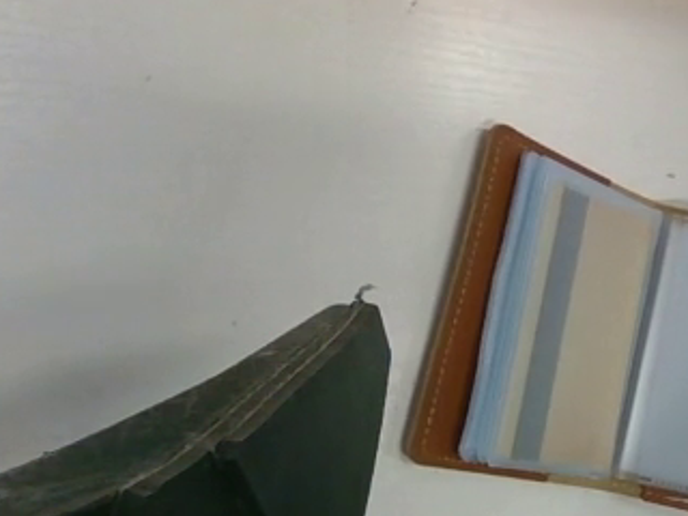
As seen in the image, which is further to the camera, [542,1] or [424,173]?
[542,1]

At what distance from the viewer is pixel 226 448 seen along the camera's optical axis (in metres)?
0.094

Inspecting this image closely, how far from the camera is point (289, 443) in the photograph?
0.361 ft

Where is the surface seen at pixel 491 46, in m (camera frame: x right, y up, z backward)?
(0.045, 0.065, -0.285)

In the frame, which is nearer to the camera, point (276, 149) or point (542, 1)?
point (276, 149)

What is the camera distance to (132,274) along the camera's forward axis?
0.767 feet

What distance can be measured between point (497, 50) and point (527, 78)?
0.048ft

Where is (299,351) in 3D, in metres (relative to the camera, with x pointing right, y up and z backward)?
(-0.005, -0.012, -0.124)

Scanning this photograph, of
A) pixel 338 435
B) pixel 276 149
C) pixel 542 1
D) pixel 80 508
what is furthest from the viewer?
pixel 542 1

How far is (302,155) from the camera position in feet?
0.833

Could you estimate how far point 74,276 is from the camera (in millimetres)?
227

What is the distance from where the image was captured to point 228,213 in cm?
24.5

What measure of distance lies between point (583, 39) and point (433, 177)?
0.260ft

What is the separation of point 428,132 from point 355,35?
35 mm

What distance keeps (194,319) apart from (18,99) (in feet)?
0.205

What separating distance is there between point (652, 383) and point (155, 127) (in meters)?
0.184

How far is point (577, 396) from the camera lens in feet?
0.975

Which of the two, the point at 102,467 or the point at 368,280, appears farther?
the point at 368,280

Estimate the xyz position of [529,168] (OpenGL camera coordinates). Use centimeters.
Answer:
(5.7, 2.8, -28.5)

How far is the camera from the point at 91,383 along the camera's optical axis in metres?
0.230

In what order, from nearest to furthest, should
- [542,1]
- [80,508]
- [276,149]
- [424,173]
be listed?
[80,508] < [276,149] < [424,173] < [542,1]

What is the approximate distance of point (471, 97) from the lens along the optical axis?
282 millimetres

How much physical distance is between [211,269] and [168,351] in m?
0.022
